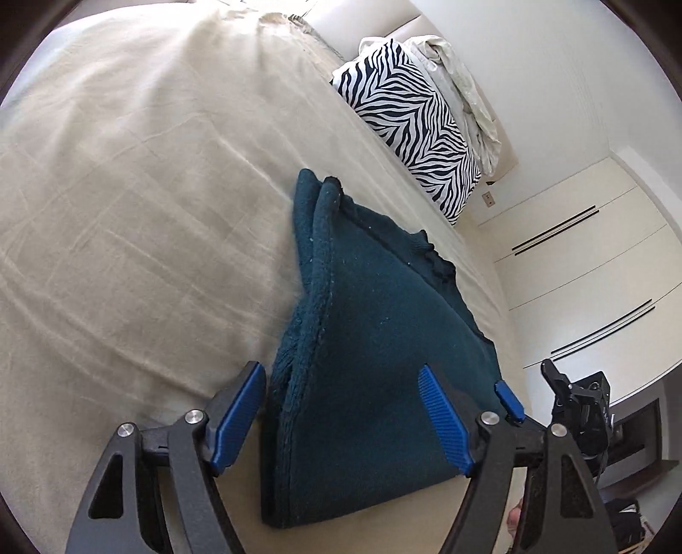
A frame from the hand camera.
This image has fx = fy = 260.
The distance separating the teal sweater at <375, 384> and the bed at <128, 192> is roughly 174 millimeters.
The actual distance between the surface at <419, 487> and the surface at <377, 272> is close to 175 millimeters.
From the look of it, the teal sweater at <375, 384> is 157 millimeters from the camera.
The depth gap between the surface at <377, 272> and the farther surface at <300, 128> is 35 millimeters.
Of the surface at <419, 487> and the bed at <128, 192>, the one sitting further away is the surface at <419, 487>.
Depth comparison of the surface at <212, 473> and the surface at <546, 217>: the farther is the surface at <546, 217>.
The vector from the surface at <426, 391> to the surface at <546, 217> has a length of 2460 millimeters.
